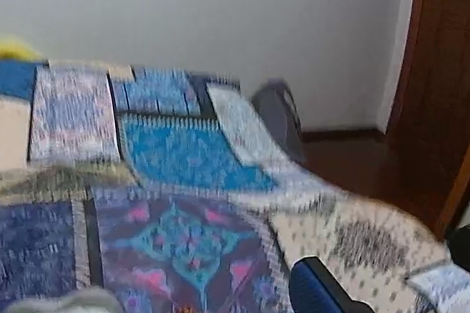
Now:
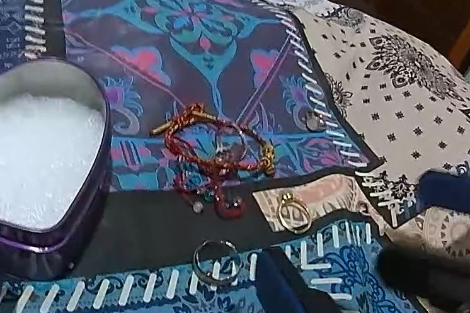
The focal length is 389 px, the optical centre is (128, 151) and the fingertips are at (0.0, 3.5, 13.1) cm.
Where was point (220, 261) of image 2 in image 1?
out of view
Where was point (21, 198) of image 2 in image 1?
out of view
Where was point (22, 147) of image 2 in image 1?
out of view
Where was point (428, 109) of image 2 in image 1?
[368, 285]
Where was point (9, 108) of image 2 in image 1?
out of view
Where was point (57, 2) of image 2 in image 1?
[96, 235]
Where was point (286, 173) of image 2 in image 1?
out of view
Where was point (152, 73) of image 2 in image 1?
[159, 287]
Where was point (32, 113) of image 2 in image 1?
out of view
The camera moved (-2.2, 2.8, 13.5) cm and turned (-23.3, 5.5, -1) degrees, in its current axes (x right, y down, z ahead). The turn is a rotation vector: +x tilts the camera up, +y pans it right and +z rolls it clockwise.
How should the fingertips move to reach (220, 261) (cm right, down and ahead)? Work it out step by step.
Same point in image 1: out of view, so can't triangulate
Depth ≈ 16.4 cm
Right of the camera ≈ 4.1 cm
Down from the camera ≈ 4.9 cm
Offset = (right, down, depth) - fingertips = (4.1, 4.9, 16.4) - (0.0, 3.5, 13.1) = (4.1, 1.4, 3.3) cm
If I closed now, would that point be between the fingertips? no
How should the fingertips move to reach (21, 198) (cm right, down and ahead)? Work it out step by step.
Same point in image 1: out of view, so can't triangulate
Depth ≈ 13.7 cm
Right of the camera = (x - centre x) · depth / focal length = (21 - 128) · 13.7 / 389 = -3.8 cm
Down from the camera = (y - centre y) · depth / focal length = (198 - 151) · 13.7 / 389 = 1.7 cm
Offset = (right, down, depth) - fingertips = (-3.8, 1.7, 13.7) - (0.0, 3.5, 13.1) = (-3.8, -1.8, 0.6) cm
If I closed now, would that point be between the fingertips? maybe
